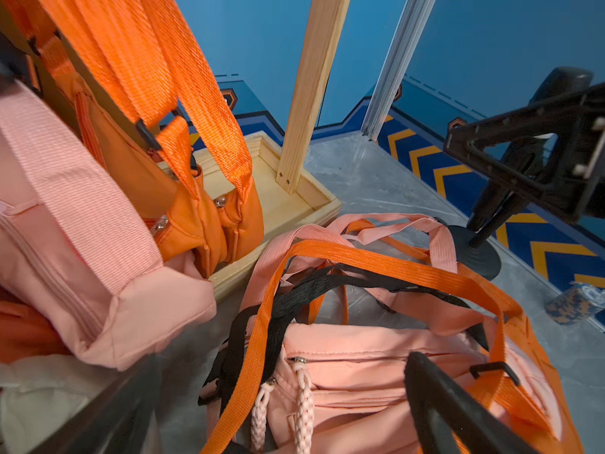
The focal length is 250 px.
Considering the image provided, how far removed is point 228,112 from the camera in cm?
15.7

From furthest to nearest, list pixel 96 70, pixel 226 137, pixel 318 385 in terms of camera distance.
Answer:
pixel 318 385, pixel 226 137, pixel 96 70

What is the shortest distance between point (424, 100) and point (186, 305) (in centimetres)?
71.5

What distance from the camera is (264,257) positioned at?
0.341m

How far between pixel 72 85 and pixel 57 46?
0.035 meters

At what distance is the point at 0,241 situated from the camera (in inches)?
7.85

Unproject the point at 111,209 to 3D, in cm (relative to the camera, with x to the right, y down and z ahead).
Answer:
(-10.9, -0.9, 13.7)

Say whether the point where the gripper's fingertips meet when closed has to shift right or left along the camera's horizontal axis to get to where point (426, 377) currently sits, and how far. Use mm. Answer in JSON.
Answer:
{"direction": "right", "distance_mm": 48}

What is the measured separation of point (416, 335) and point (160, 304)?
0.270m

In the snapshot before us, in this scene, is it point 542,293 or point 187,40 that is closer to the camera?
point 187,40

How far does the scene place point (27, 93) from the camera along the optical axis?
3.81 inches

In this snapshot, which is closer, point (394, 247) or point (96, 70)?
point (96, 70)

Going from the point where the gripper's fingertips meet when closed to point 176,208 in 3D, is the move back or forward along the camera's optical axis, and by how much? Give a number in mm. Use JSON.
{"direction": "forward", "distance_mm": 71}

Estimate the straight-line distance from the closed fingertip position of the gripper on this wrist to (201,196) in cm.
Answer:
11.3

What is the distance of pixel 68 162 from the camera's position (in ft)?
0.381

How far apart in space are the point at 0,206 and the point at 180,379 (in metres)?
0.236

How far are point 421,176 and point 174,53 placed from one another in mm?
722

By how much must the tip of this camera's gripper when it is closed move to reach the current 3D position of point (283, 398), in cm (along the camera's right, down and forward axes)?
(-1.3, 10.8, 15.5)

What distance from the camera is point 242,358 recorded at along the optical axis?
8.99 inches

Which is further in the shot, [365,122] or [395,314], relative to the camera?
[365,122]

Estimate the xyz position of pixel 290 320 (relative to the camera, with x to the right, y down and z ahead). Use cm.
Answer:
(-1.6, 10.0, 29.3)

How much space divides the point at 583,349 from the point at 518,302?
93 mm

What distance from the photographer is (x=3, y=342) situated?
0.147m

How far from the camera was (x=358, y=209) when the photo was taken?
534 millimetres

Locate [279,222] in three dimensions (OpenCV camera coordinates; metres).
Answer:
(-0.043, -0.008, 0.455)

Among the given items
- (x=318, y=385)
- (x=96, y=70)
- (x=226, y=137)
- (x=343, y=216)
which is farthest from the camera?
(x=343, y=216)

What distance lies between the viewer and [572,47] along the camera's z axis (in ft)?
1.477
